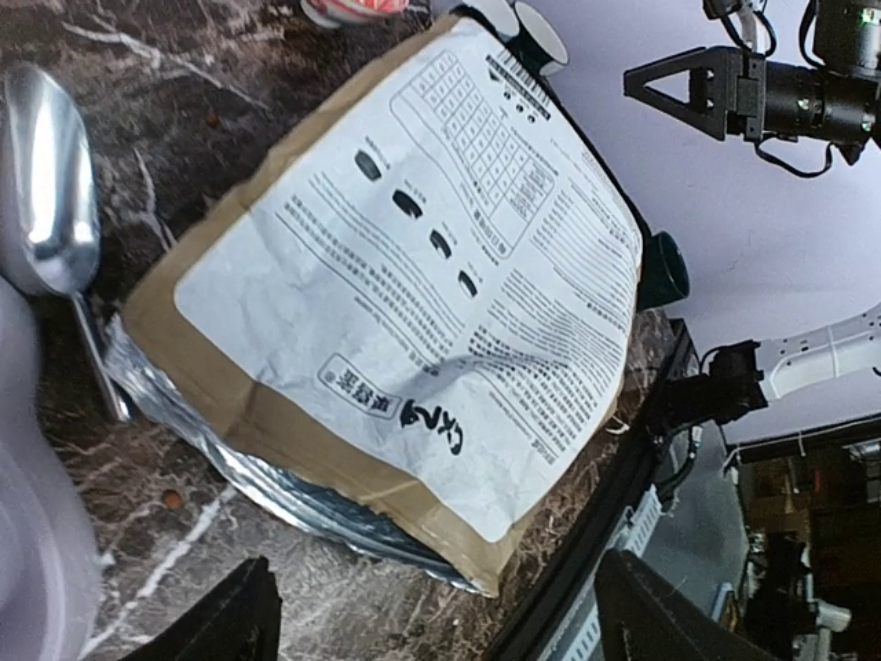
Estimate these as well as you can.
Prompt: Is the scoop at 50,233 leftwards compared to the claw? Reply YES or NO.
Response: YES

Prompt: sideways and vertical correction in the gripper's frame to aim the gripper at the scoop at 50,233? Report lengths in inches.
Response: left 7.1, then up 2.4

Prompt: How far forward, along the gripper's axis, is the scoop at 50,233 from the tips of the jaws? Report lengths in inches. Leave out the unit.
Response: 4.3

